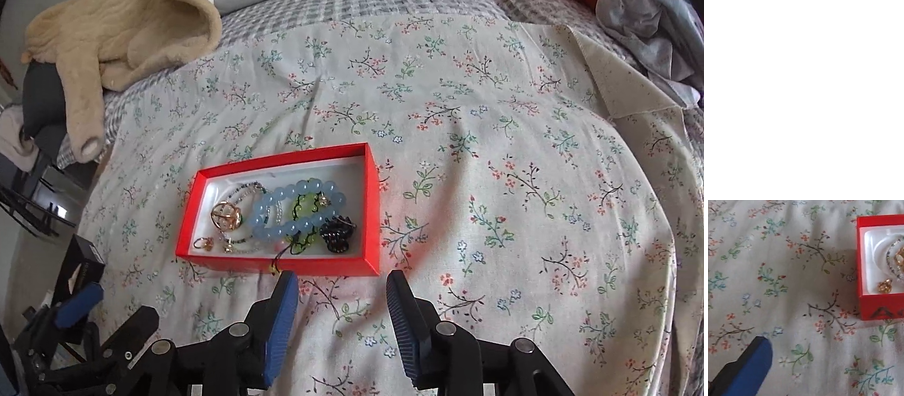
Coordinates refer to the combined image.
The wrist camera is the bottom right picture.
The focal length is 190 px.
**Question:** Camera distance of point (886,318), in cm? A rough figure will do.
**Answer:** Point (886,318) sits about 22 cm away.

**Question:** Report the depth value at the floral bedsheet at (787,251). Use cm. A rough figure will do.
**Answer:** 28 cm from the camera.

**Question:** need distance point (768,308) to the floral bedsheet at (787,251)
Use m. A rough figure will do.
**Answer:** Approximately 0.08 m.

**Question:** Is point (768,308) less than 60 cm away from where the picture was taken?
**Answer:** Yes.

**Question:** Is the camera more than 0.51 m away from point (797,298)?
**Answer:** No.

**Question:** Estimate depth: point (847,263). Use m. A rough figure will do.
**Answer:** That's 0.26 m.

